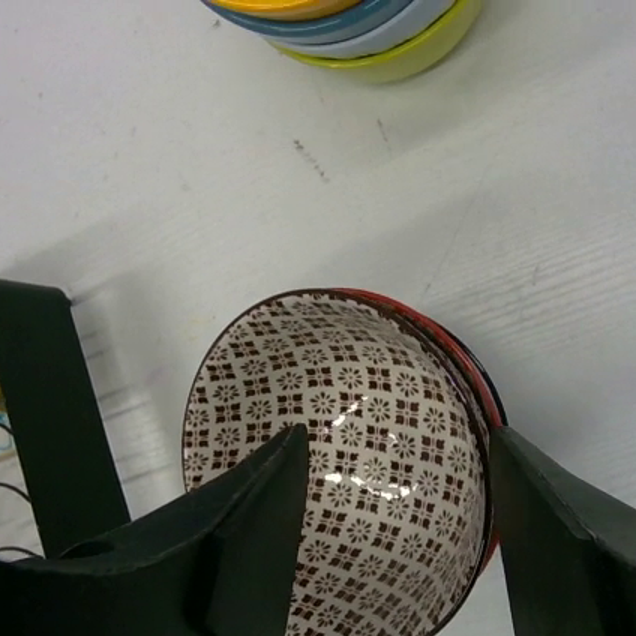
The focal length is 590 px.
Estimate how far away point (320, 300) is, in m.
0.18
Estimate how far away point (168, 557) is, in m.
0.07
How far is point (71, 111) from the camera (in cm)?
31.9
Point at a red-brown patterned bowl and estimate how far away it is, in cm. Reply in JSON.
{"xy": [326, 360], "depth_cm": 19.9}
